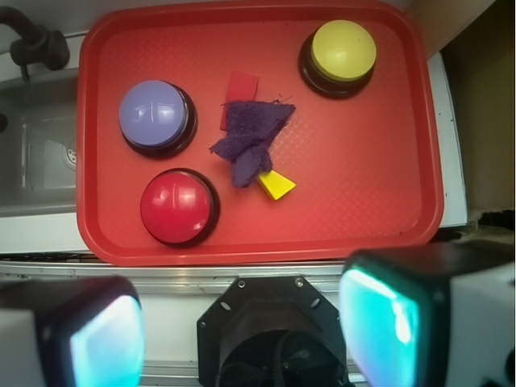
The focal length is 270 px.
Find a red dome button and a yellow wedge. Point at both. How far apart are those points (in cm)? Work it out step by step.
Red dome button: at (176, 207), depth: about 26.5 cm
Yellow wedge: at (276, 185), depth: about 26.9 cm
Offset in the image plane: about 10.3 cm
Depth offset = 26.9 - 26.5 = 0.4 cm
Distance = sqrt(offset in the image plane^2 + depth offset^2) = sqrt(10.3^2 + 0.4^2) = 10.3 cm
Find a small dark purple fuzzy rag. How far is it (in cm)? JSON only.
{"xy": [251, 141], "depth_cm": 25.2}
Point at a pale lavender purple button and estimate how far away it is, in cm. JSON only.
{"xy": [152, 114], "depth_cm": 27.2}
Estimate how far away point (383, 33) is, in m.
0.314
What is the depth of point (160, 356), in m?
0.280
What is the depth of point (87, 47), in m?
0.298
